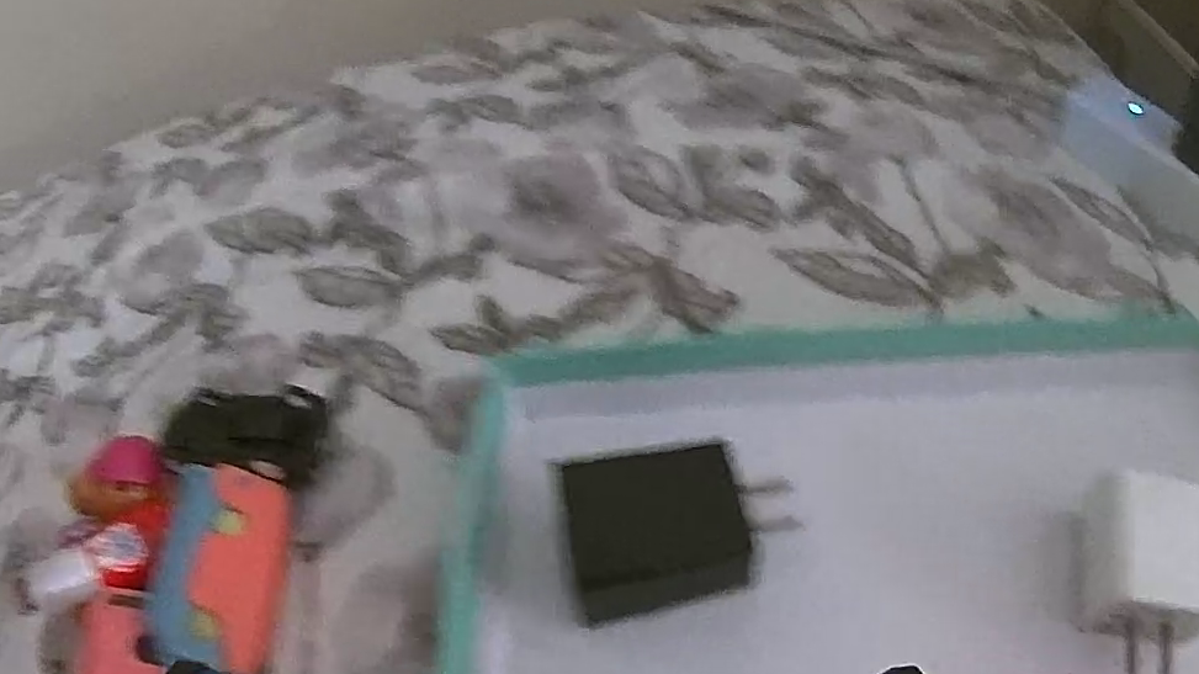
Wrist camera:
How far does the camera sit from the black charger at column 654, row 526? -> Looks like 198 millimetres.
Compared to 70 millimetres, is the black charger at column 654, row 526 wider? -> No
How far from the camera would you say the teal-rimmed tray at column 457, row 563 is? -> 206 millimetres or so.
